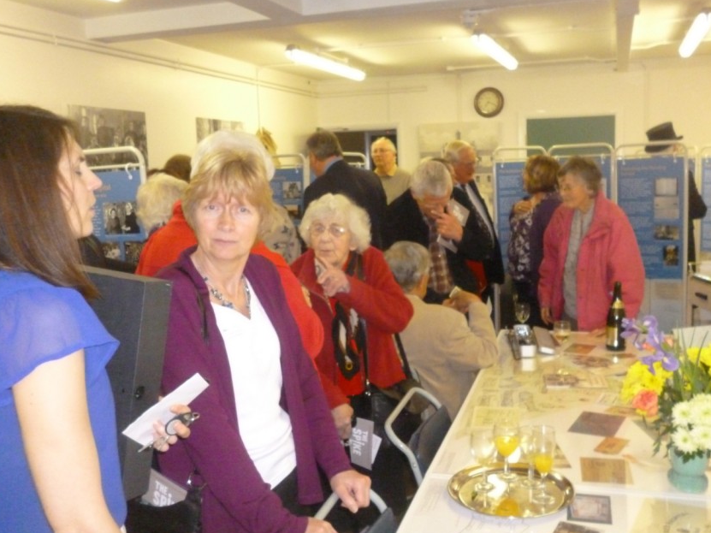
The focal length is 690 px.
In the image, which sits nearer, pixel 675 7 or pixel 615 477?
pixel 615 477

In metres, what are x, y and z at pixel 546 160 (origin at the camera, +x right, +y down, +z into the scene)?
(1.34, -0.75, 4.83)

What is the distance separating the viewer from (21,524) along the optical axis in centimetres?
113

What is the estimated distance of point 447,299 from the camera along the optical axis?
389 cm

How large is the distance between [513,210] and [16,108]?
4515 millimetres

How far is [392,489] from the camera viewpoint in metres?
2.32

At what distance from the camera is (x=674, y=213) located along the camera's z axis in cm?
557

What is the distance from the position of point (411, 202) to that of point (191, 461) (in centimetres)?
276

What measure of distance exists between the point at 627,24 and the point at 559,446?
439 cm

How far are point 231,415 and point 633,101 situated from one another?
341 inches

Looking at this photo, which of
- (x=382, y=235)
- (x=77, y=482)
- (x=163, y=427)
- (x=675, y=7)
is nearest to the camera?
(x=77, y=482)

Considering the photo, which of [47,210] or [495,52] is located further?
[495,52]

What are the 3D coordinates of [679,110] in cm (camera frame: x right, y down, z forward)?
(416, -200, 875)

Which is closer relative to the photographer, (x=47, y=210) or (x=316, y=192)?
(x=47, y=210)

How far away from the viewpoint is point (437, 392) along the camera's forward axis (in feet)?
9.39

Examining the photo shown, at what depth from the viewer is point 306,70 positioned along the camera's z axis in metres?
8.97

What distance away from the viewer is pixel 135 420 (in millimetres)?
1310

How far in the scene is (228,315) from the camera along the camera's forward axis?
171 cm

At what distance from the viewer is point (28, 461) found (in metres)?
1.03

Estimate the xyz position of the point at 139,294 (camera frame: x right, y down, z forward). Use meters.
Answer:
(-0.39, 0.05, 1.27)

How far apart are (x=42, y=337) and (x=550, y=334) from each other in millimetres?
2790

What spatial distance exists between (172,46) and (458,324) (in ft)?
16.8

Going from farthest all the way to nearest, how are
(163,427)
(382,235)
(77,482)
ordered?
1. (382,235)
2. (163,427)
3. (77,482)
